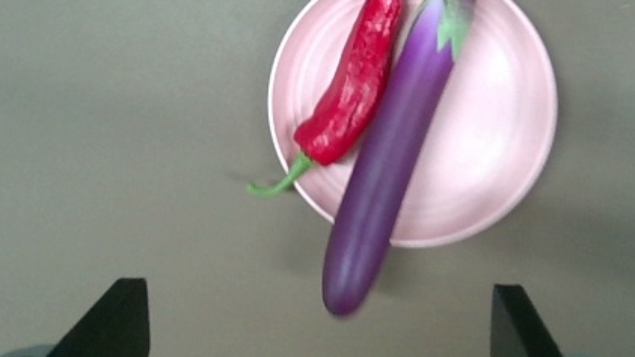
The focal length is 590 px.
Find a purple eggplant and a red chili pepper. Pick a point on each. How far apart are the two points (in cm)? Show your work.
Purple eggplant: at (394, 136), depth ≈ 37.6 cm
Red chili pepper: at (344, 112), depth ≈ 39.5 cm
Gap in the image plane ≈ 3.6 cm
Depth gap = 39.5 - 37.6 = 1.9 cm
Total distance = √(gap in the image plane² + depth gap²) = √(3.6² + 1.9²) = 4.1 cm
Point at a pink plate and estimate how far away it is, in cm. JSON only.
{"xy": [484, 151], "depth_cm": 41.7}
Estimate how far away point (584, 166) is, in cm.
41.5
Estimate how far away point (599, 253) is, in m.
0.417
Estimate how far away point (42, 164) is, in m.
0.471
